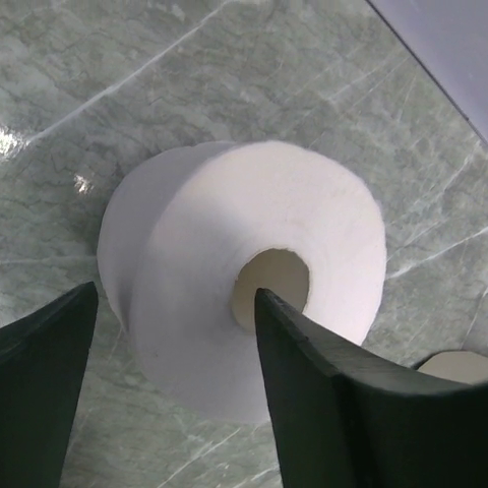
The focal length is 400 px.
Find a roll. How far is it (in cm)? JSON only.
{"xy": [212, 223], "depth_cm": 13.5}
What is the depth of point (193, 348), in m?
0.143
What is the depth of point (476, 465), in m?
0.038
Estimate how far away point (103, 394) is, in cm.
24.5
